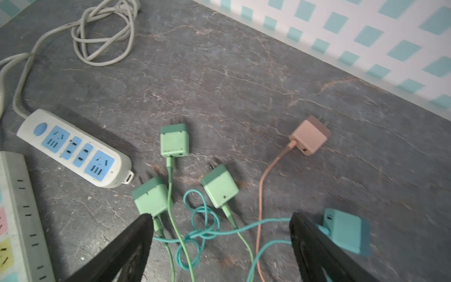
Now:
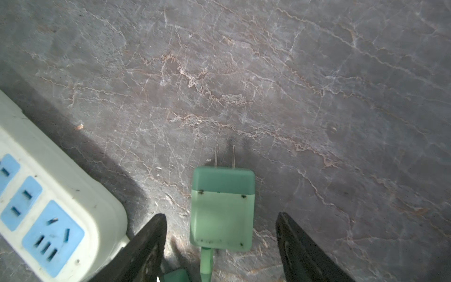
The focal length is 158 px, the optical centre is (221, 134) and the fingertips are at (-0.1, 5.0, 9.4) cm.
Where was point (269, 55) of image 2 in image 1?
[192, 82]
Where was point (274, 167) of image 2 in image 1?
[198, 126]
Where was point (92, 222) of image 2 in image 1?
[118, 155]
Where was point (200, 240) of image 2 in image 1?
[164, 151]
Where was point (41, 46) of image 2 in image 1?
[81, 94]
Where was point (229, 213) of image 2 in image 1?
[175, 138]
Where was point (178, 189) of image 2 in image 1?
[156, 144]
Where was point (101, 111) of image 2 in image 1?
[114, 117]
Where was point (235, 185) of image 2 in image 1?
[177, 128]
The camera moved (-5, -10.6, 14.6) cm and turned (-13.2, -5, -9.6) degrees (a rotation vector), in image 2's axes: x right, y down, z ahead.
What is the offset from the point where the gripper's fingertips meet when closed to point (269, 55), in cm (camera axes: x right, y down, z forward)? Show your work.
In image 1: (192, 82)
Lens distortion: small
Without the rotation = (192, 82) rotated by (13.2, 5, 9.6) degrees = (217, 35)
Shift in x = 217 − 269 = -52 px
Pixels from centre = 217 − 221 = -4 px
Depth = (focal length × move right − pixels from centre × move ahead) / shift = (158 × (-5) − (-4) × 14.6) / (-52) = (-790 − (-58.4)) / (-52) = -731.6 / (-52) = 14.1 cm
Right of the camera ≈ 4.3 cm
Down from the camera ≈ -6.7 cm
Offset = (right, down, depth) − fingertips = (4.3, -6.7, 14.1) − (-0.1, 5.0, 9.4) = (4.4, -11.7, 4.7) cm
Between the fingers? no
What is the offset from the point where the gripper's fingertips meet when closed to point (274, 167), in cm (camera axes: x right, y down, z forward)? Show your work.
In image 1: (198, 126)
Lens distortion: small
Without the rotation = (198, 126) rotated by (13.2, 5, 9.6) degrees = (216, 86)
Shift in y = 86 − 167 = -81 px
Pixels from centre = 86 − 134 = -48 px
Depth = (focal length × move down − pixels from centre × move ahead) / shift = (158 × (-10.6) − (-48) × 14.6) / (-81) = (-1674.8 − (-700.8)) / (-81) = -974 / (-81) = 12.0 cm
Right of the camera ≈ 4.0 cm
Down from the camera ≈ 2.3 cm
Offset = (right, down, depth) − fingertips = (4.0, 2.3, 12.0) − (-0.1, 5.0, 9.4) = (4.1, -2.7, 2.6) cm
Between the fingers? no
